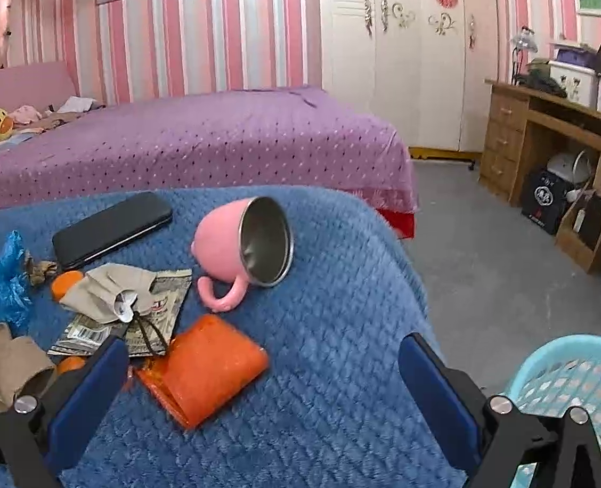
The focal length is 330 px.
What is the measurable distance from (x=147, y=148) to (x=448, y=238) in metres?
1.273

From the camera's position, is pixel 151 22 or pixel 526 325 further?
pixel 151 22

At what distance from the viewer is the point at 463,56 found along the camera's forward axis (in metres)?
2.077

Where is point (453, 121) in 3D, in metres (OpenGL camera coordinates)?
(1.275, 0.977, -2.346)

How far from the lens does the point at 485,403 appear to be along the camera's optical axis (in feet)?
0.228

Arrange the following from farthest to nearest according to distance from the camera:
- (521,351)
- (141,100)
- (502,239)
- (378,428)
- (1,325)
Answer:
(141,100)
(502,239)
(521,351)
(1,325)
(378,428)

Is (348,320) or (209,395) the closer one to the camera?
(209,395)

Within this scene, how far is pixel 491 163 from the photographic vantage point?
6.222ft

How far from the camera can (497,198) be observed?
184.6 centimetres

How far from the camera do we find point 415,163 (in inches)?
92.18

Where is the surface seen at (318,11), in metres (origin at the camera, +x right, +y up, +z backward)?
(0.180, 1.633, -1.905)

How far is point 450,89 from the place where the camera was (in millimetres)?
2212

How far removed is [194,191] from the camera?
1.440ft

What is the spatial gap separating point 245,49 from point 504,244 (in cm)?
243.9

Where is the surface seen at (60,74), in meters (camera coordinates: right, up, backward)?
(-2.093, 1.538, -2.054)

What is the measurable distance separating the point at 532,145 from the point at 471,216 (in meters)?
0.644

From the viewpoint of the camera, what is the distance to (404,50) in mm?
2041

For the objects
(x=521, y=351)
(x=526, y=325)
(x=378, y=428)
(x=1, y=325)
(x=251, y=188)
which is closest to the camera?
(x=378, y=428)

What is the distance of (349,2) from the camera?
5.994ft

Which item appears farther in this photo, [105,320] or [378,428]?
[105,320]

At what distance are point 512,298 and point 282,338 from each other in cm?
114.4

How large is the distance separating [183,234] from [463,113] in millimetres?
2677

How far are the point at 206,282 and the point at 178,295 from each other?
2.8 cm
